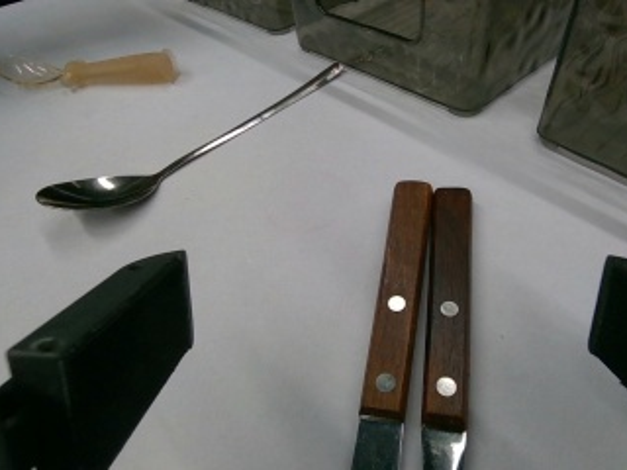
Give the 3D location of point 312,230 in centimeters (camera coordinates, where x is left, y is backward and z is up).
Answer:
(0.0, -18.3, 0.2)

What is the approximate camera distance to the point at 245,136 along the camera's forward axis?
0.239 metres

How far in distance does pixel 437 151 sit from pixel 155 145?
15.5 cm

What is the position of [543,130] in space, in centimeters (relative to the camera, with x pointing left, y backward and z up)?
(-10.9, -19.3, 5.0)

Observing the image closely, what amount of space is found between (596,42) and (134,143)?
0.763 feet

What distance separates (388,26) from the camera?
225mm

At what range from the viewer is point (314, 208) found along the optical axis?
19.2 cm

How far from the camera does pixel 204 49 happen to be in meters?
0.324

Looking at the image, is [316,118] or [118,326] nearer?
[118,326]

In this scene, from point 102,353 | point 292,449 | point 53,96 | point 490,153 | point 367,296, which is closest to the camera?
point 102,353

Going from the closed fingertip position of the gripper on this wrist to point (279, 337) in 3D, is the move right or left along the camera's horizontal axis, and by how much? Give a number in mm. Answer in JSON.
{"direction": "left", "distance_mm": 29}

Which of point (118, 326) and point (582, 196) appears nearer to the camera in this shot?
point (118, 326)

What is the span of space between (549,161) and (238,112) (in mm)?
172

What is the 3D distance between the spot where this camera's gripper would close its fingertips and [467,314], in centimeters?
4.4

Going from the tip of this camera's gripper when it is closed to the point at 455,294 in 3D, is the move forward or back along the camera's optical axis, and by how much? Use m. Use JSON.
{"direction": "forward", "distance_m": 0.027}

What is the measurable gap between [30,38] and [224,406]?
0.408m

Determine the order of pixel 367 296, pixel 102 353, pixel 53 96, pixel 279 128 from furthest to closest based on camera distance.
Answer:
pixel 53 96 → pixel 279 128 → pixel 367 296 → pixel 102 353

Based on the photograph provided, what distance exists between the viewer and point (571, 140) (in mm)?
183

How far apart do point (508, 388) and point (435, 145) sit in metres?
0.122

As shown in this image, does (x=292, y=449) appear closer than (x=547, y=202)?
Yes

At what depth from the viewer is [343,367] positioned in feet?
0.459

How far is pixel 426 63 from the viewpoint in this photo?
0.218m

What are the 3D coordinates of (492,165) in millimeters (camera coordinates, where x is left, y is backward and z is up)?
(-83, -191, 32)

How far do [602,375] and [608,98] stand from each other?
109 millimetres

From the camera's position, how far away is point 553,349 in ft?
0.428

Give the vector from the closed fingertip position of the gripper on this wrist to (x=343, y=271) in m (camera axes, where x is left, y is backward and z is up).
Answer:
(0.006, -0.054, -0.008)

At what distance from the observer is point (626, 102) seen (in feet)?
0.512
